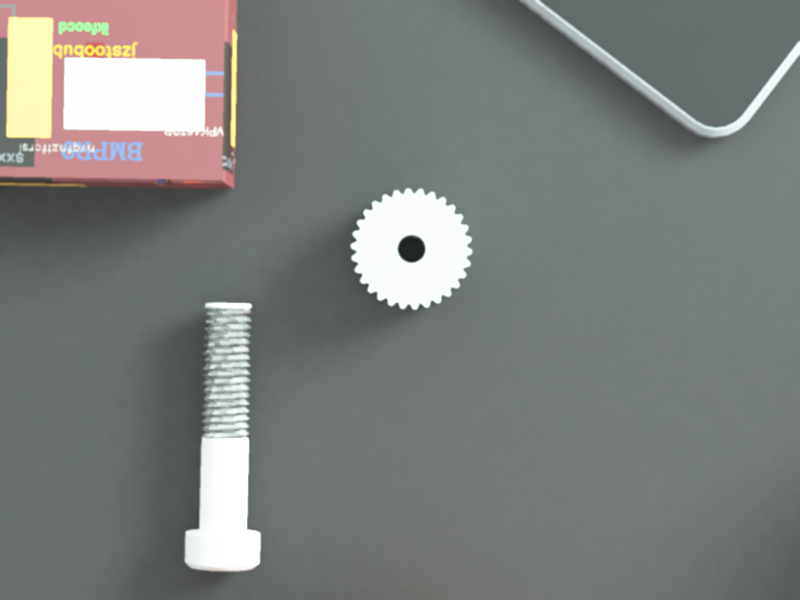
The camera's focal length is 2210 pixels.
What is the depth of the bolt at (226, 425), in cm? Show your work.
Real size ≈ 6.6 cm
Edge pixels: (221, 570), (232, 304)
Size in pixels = √((232 − 221)² + (570 − 304)²) = 266 px
Distance from the camera = focal length × real size / size in pixels = 2210 × 6.6 / 266 = 54.8 cm
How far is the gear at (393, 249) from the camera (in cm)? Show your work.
Real size ≈ 2.8 cm
Edge pixels: (353, 249), (468, 249)
Size in pixels = 468 − 353 = 115 px
Distance from the camera = focal length × real size / size in pixels = 2210 × 2.8 / 115 = 53.8 cm
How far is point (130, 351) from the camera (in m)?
0.567
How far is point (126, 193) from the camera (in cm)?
56.7
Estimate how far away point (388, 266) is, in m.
0.546
